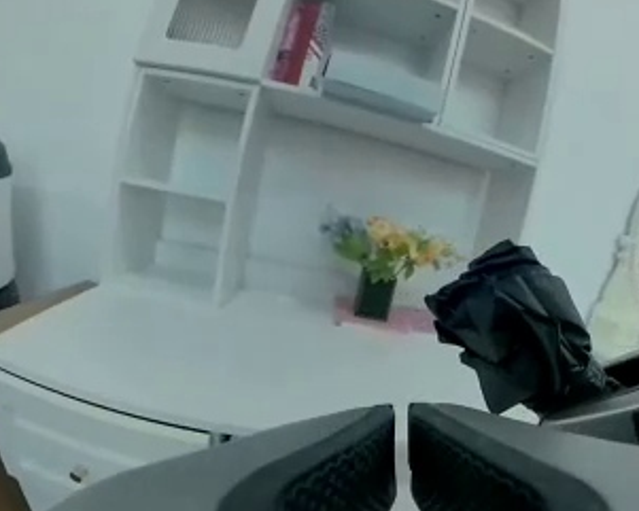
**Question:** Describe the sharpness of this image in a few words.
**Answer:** Soft and slightly blurry.

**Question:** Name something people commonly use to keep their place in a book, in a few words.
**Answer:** A bookmark.

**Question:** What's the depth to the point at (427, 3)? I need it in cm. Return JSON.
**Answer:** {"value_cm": 62.7}

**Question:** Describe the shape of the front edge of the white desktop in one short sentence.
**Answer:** The front edge of the desktop is curved.

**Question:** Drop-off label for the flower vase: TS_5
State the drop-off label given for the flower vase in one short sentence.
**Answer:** The flower vase's drop-off label is TS_5.

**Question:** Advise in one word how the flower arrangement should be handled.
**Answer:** Gently

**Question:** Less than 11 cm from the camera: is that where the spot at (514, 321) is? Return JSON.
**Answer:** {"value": false}

